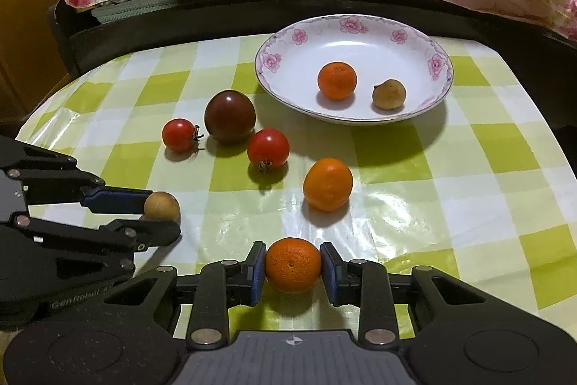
Operator: To get to the small red tomato near [268, 149], which way along the depth axis does the tangerine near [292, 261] move, closer to the camera or farther from it?
Robot: farther
Operator: Horizontal direction for moving the white floral plate near [384, 49] to the dark brown fruit near [230, 114]? (left/right)
Robot: left
Operator: In the photo, is the small red tomato near [268, 149] further right or further left than the white floral plate near [384, 49]?
Robot: left
Operator: To reach where the tangerine sits, must the white floral plate near [384, 49] move closer to the camera or farther from the camera?
Robot: closer
Operator: The white floral plate near [384, 49] stays where it is. Does the tangerine need to be moved left or right to reach it?
Robot: right
Operator: Does the small red tomato near [268, 149] need to move down or up in the image so that it reaches the white floral plate near [384, 49]?
Robot: up
Operator: With the camera as the reference point, is the tangerine farther or closer than the dark brown fruit near [230, 114]?
Robot: closer
